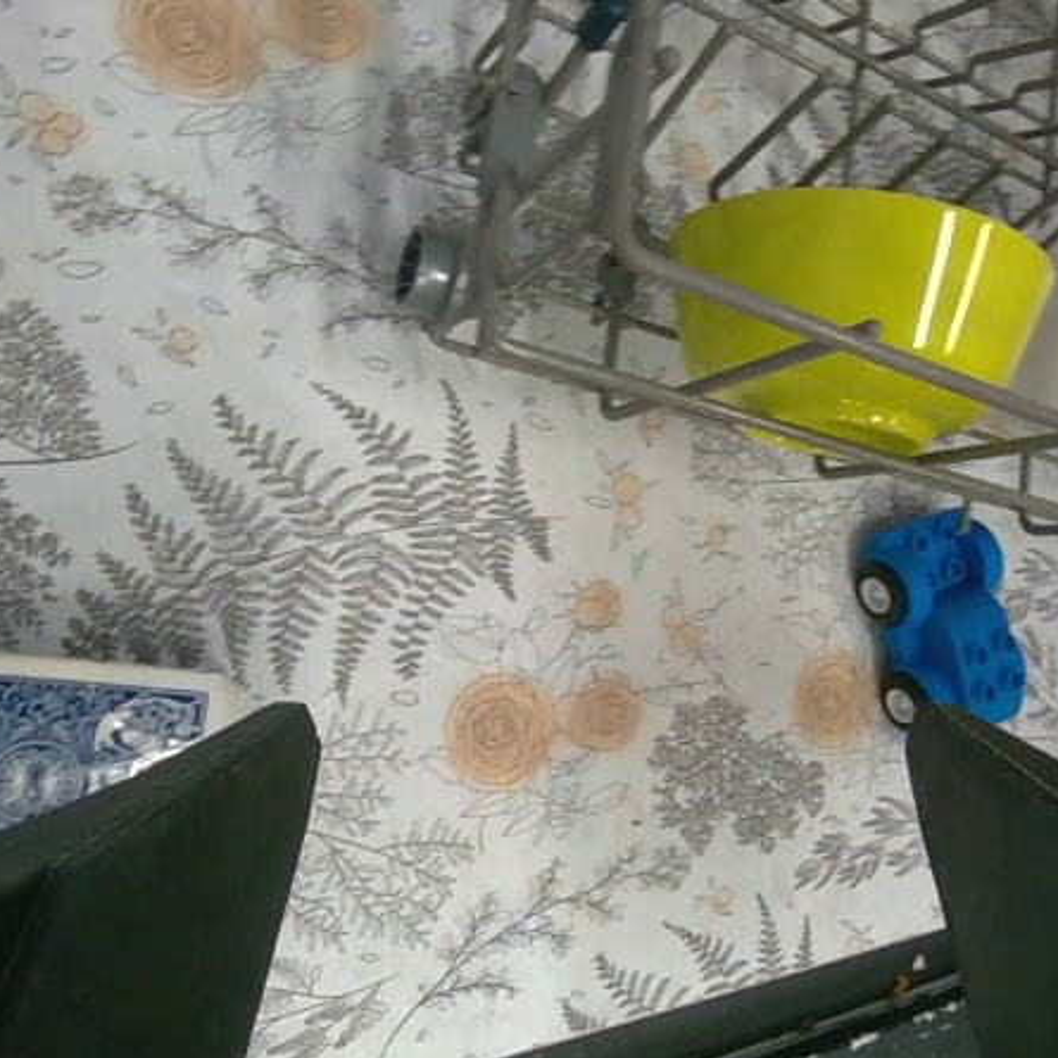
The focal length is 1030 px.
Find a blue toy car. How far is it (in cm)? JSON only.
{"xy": [933, 564], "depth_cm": 42.5}
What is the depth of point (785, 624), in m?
0.412
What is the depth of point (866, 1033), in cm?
43.3
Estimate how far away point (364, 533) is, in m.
0.329
